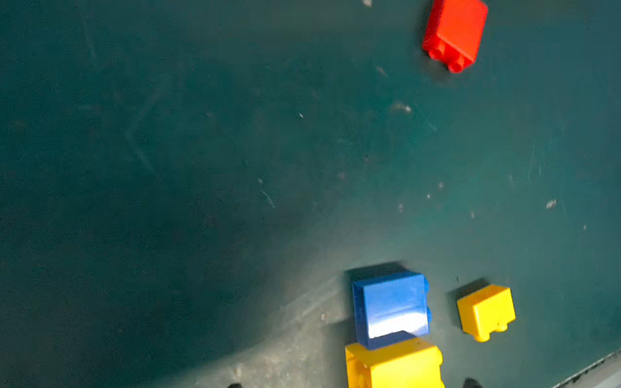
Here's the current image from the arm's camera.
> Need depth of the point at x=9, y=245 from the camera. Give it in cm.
Its depth is about 14.0 cm.
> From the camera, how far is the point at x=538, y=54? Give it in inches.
Close to 8.9 in.
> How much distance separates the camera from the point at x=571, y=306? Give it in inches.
It's about 8.7 in away.
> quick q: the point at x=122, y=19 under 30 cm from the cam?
Yes
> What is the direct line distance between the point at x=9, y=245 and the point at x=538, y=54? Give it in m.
Around 0.319 m, point to point.
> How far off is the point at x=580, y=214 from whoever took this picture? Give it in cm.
Somewhere near 22.9 cm.
